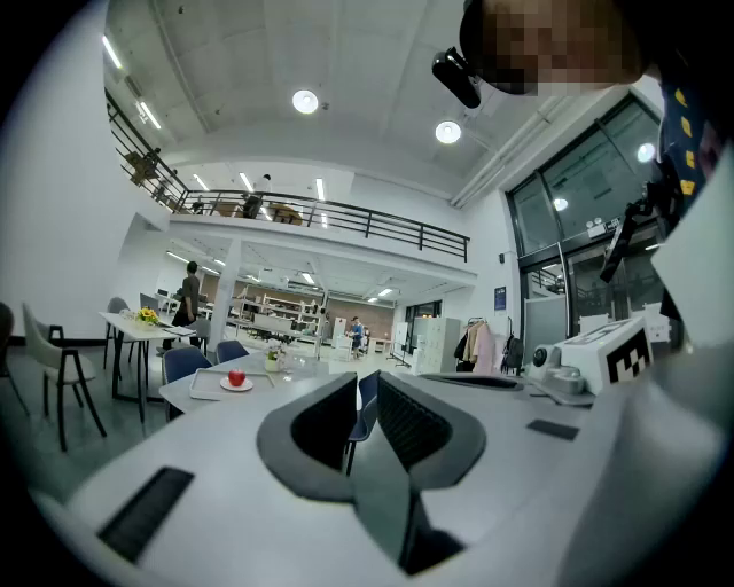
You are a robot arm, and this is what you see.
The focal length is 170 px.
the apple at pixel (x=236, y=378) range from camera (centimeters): 62.0
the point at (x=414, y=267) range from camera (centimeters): 349.1
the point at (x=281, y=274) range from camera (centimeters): 320.6
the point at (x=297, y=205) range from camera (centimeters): 349.8
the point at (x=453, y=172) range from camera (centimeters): 398.3
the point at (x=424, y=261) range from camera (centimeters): 352.8
